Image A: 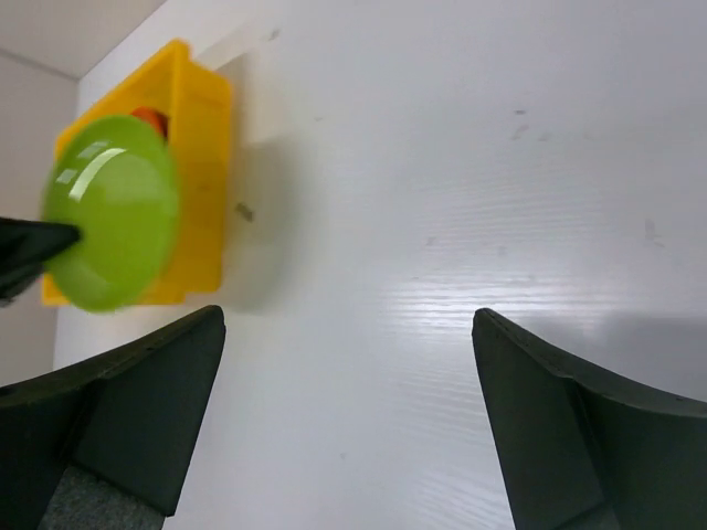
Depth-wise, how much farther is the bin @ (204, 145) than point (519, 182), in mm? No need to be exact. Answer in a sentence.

The bin @ (204, 145) is farther from the camera than point (519, 182) by 170 millimeters.

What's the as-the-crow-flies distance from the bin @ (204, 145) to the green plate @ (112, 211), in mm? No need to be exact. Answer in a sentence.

Measured in 3D, the distance from the bin @ (204, 145) to the green plate @ (112, 211) is 102 millimeters.

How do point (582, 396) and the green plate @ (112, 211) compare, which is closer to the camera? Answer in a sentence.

Between point (582, 396) and the green plate @ (112, 211), the lens is nearest to point (582, 396).

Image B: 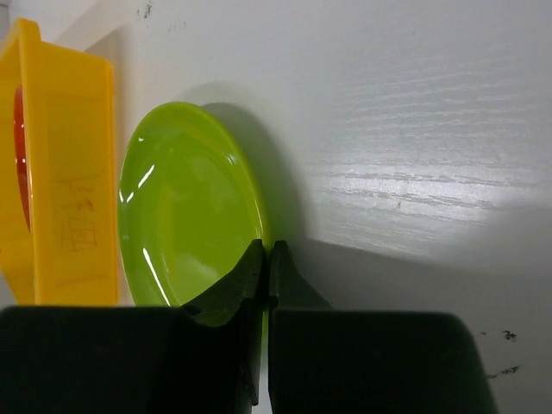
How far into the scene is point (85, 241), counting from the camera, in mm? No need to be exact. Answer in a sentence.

Point (85, 241) sits 275 millimeters from the camera.

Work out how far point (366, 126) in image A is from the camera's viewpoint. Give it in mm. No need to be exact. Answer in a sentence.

By my estimate, point (366, 126) in image A is 315 millimeters from the camera.

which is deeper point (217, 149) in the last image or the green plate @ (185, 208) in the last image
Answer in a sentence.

Of point (217, 149) in the last image and the green plate @ (185, 208) in the last image, the one farther from the camera is the green plate @ (185, 208) in the last image.

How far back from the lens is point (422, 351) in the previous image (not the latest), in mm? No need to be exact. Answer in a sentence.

By my estimate, point (422, 351) in the previous image (not the latest) is 266 millimeters from the camera.

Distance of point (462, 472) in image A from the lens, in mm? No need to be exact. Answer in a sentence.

The camera sees point (462, 472) in image A at a depth of 242 millimeters.

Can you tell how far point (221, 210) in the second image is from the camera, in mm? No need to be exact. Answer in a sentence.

Point (221, 210) in the second image has a depth from the camera of 170 millimeters.

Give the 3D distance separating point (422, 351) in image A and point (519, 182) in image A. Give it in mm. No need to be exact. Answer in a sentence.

Point (519, 182) in image A lies at a distance from point (422, 351) in image A of about 114 millimeters.

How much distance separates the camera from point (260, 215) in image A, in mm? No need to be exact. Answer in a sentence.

In camera coordinates, point (260, 215) in image A has a depth of 388 millimeters.

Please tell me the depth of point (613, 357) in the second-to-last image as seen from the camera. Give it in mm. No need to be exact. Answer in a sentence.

Point (613, 357) in the second-to-last image appears at a camera distance of 200 millimeters.

